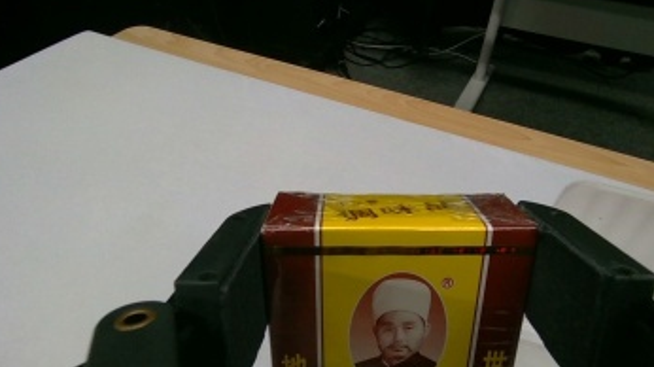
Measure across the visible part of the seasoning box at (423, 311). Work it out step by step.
Actual span: about 5.4 cm
Endpoints: (271, 311), (522, 311)
Span in pixels = 522 - 271 = 251 px
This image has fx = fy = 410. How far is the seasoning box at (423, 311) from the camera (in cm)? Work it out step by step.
Depth = focal length * actual span / span in pixels = 410 * 5.4 / 251 = 8.8 cm
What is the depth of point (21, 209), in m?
0.31
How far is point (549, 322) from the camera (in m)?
0.08
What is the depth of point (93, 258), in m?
0.28
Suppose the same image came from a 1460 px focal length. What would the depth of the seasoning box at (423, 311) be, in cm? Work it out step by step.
Depth = focal length * actual span / span in pixels = 1460 * 5.4 / 251 = 31.4 cm
